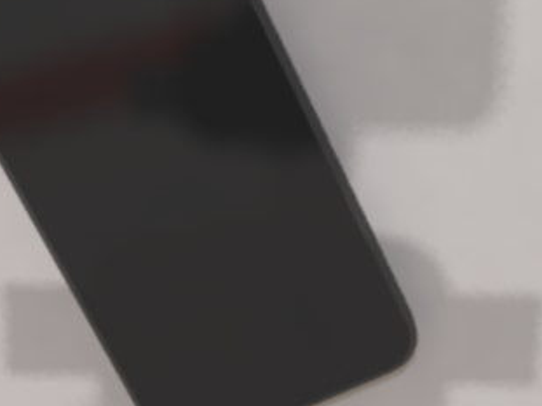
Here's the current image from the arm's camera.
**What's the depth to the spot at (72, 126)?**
That's 0.229 m.

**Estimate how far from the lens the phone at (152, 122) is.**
Around 0.228 m.

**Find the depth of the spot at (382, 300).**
Estimated at 0.239 m.

